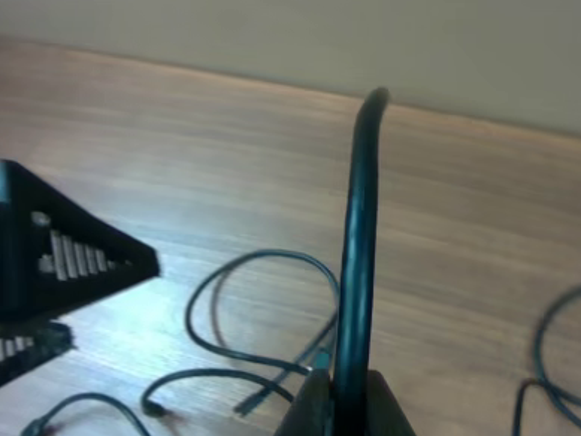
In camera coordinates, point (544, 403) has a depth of 15.4 in.
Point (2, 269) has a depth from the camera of 7.0 in.
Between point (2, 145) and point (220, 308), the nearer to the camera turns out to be point (220, 308).
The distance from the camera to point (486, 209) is 19.2 in.
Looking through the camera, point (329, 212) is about 20.5 in away.
